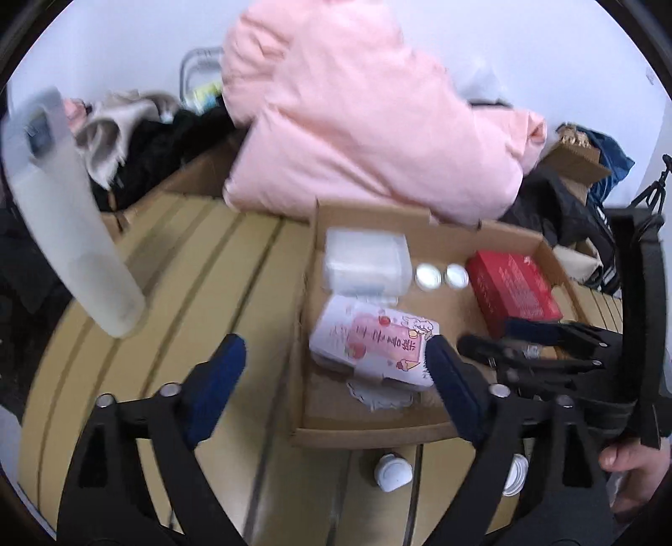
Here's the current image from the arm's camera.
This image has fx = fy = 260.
Q1. Which is at less depth: pixel (x=489, y=200) or pixel (x=460, y=82)?
A1. Pixel (x=489, y=200).

Q2. What depth does the camera see pixel (x=449, y=309) at in inches?
A2. 10.0 inches, roughly.

Q3. distance camera pixel (x=200, y=332)
(Unit: inches)
A3. I'd say 8.3 inches.

Q4. Is pixel (x=471, y=115) further back in the scene than pixel (x=246, y=389)?
A4. yes

Q5. Find the distance between pixel (x=548, y=341) and the camera. (Unit: inches)
A5. Its depth is about 5.6 inches.

Q6. Measure how far pixel (x=449, y=309) and pixel (x=489, y=200) are from each other. (Unit: inches)
A6. That's roughly 5.7 inches.

